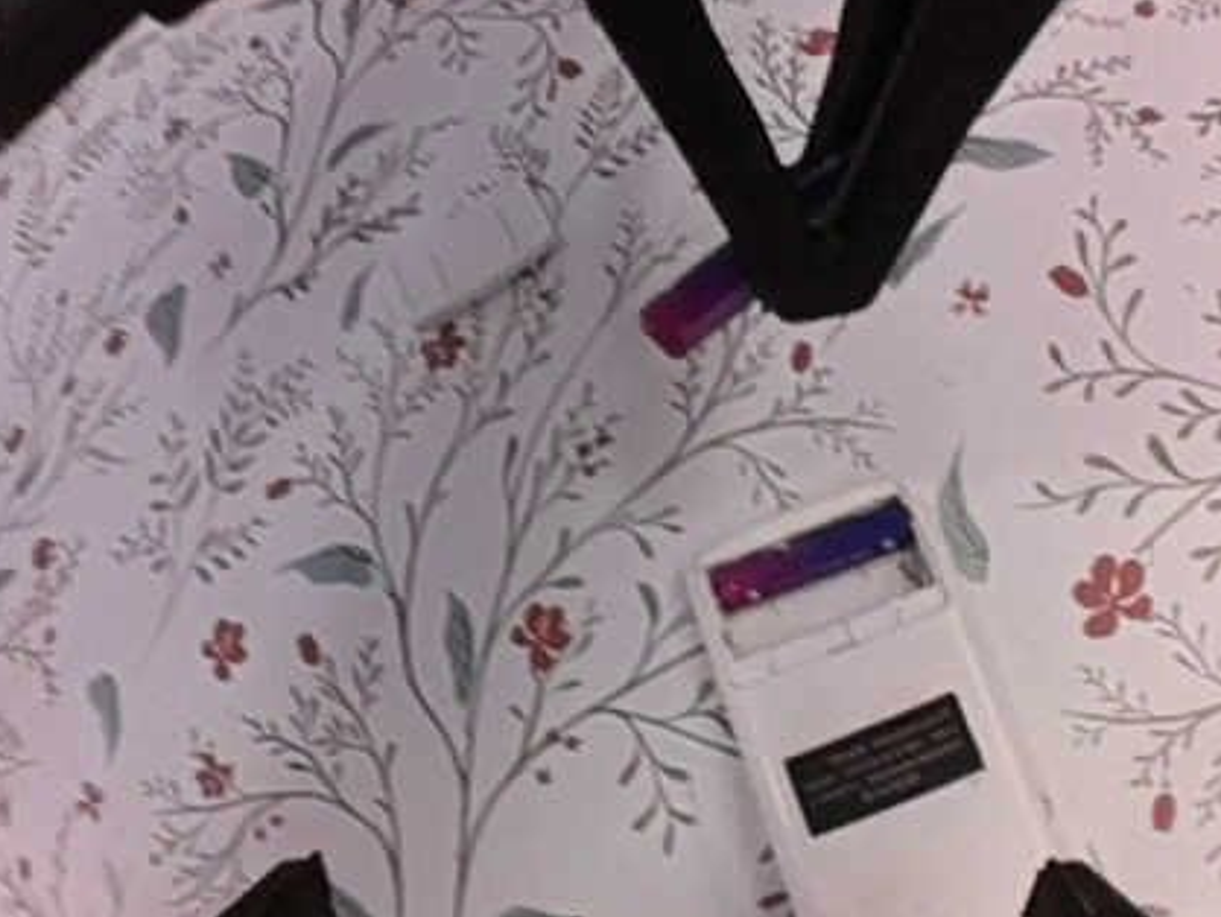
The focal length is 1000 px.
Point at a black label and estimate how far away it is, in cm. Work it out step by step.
Pixel: (904, 757)
Edge pixels: (797, 801), (968, 731)
Size in the image = √((968 - 797)² + (801 - 731)²) = 185 px
Actual size ≈ 3.6 cm
Distance = focal length × actual size / size in the image = 1000 × 3.6 / 185 = 19.5 cm
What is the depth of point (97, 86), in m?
0.385
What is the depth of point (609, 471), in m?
0.244
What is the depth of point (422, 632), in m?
0.239
